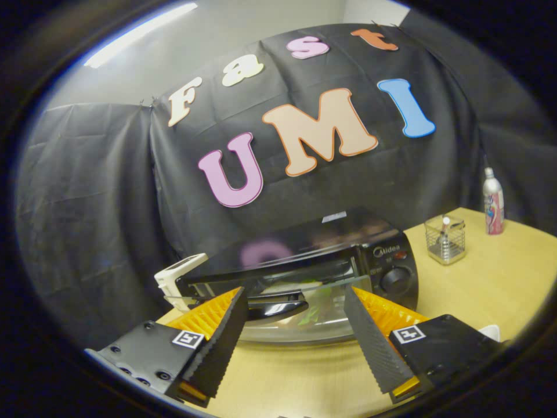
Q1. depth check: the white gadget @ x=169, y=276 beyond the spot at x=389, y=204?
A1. no

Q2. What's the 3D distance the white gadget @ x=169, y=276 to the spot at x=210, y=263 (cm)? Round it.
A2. 32

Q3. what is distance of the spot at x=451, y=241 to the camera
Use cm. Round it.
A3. 28

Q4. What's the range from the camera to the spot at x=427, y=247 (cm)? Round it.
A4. 37

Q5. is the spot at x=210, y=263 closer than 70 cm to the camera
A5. yes

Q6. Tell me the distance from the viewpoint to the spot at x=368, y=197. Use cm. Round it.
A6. 61

